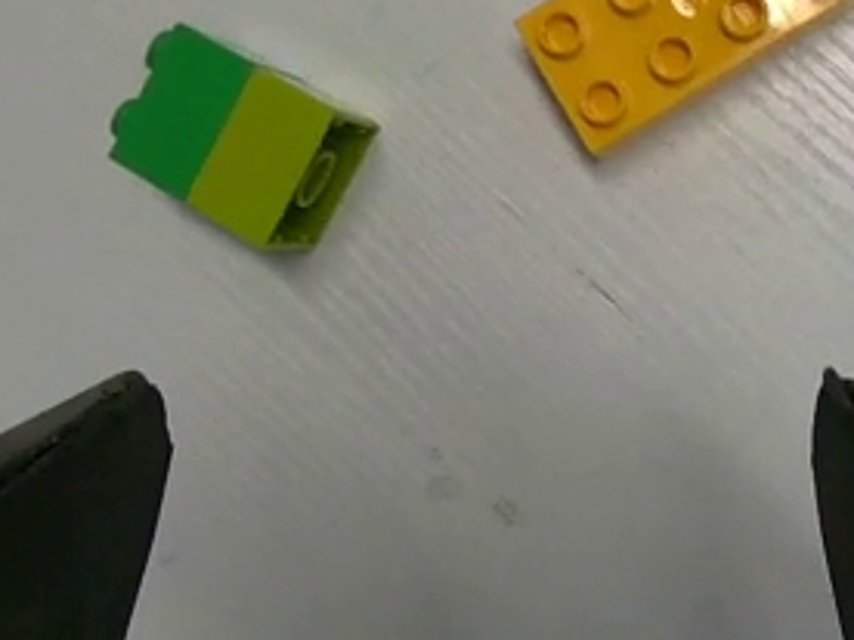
Question: Which side of the image centre is crowded by the orange flat brick at <688, 4>, left or right?
Answer: Right.

Question: If this photo were rotated a full 360 degrees, would the orange flat brick at <688, 4> end up to the left or right of the green-lime brick at <245, 137>?
Answer: Right.

